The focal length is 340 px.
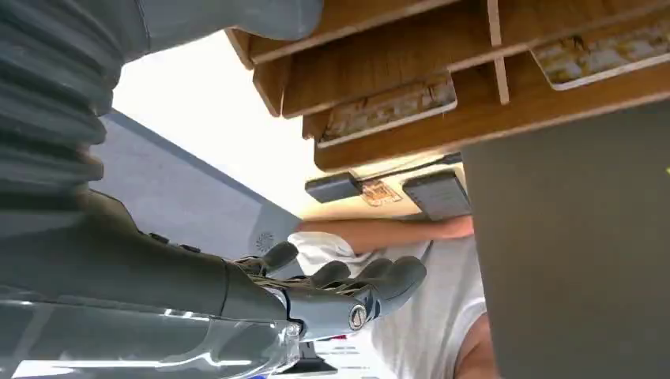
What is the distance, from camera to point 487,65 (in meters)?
0.163

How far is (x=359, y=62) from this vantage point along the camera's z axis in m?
0.164

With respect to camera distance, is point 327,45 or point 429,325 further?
point 429,325

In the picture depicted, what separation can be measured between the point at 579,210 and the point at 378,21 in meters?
0.228

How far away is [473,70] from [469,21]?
0.027 m

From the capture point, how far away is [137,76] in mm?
296

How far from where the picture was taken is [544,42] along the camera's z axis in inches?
5.00

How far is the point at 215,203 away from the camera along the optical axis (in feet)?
8.003

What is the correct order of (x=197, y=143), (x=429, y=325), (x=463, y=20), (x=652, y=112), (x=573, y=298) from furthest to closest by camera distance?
(x=429, y=325)
(x=197, y=143)
(x=652, y=112)
(x=573, y=298)
(x=463, y=20)

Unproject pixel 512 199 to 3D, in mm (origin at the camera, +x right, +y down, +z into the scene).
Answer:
(151, 6, 291)

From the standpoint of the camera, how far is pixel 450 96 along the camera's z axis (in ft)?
0.396

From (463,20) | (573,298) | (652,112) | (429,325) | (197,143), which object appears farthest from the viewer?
(429,325)

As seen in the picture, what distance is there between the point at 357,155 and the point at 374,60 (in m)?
0.046

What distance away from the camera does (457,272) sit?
0.598 metres

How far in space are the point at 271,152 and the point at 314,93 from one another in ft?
0.873

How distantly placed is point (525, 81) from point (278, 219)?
1480 millimetres

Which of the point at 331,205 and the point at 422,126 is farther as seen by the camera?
the point at 331,205

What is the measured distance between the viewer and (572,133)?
303 mm

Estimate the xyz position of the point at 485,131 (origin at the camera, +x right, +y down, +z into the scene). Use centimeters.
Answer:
(6.6, -2.7, 14.9)

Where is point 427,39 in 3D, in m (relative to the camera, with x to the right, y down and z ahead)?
(0.041, -0.068, 0.151)

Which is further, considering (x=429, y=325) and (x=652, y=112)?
(x=429, y=325)

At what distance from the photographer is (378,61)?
0.159 metres
